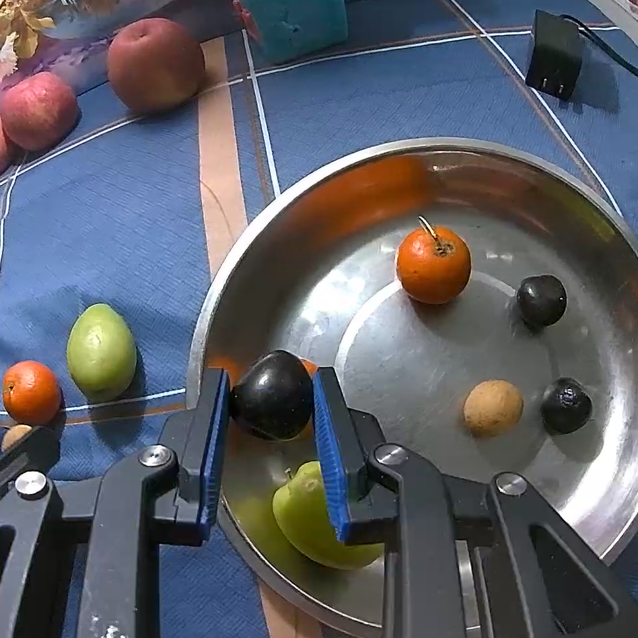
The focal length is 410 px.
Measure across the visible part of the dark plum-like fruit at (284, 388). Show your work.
Actual span ≈ 2.6 cm
Endpoints: (249, 431), (305, 365)
Apparent span = √((305 - 249)² + (431 - 365)²) = 87 px
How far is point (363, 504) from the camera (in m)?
0.07
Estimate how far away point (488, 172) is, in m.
0.18
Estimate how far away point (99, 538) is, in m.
0.05
